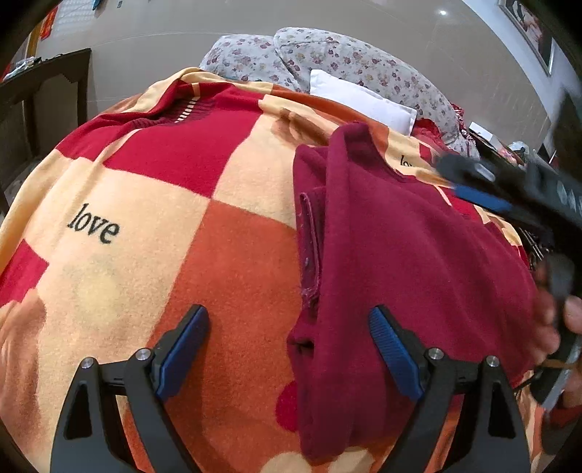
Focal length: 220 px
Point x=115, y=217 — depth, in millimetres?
120 millimetres.
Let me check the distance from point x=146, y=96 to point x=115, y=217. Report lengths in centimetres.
26.6 centimetres.
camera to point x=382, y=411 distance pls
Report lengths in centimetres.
8.9 centimetres.
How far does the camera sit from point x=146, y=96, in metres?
0.240 metres.
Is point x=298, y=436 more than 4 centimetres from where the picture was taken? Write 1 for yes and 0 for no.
1
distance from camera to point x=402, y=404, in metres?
0.090 metres.
